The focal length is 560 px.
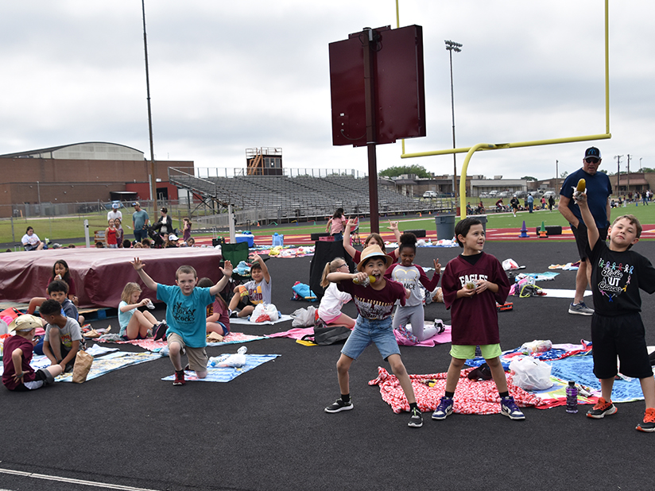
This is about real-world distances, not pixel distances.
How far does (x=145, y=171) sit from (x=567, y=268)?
209 ft

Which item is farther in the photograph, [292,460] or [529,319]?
[529,319]

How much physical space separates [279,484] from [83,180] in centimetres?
6915

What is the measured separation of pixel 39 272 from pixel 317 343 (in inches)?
259

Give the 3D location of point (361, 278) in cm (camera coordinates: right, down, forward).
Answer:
(26, 25, 435)

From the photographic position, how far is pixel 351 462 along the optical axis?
3.94 meters

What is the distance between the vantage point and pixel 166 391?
229 inches

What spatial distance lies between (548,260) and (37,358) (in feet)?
42.1

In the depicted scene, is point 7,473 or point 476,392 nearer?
point 7,473

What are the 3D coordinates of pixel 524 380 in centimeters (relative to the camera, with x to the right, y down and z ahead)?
(183, 126, 527)

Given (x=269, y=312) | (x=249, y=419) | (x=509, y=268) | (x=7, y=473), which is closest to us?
(x=7, y=473)

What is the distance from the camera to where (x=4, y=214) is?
5611 centimetres

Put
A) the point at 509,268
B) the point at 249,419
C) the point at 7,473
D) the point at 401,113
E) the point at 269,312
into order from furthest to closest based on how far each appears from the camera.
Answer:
the point at 509,268
the point at 269,312
the point at 401,113
the point at 249,419
the point at 7,473

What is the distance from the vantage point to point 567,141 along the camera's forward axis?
43.5 feet

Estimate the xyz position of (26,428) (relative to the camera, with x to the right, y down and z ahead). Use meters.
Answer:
(-2.61, 1.59, 4.85)

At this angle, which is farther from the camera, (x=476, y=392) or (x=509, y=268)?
(x=509, y=268)

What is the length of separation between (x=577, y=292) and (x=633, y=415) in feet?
13.0

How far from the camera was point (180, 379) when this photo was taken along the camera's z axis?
19.8 ft

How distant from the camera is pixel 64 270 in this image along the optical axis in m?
9.46

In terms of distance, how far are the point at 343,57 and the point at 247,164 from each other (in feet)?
204

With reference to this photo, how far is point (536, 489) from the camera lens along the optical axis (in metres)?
3.44

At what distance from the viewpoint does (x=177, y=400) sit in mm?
5511

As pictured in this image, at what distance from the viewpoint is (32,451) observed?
4337mm
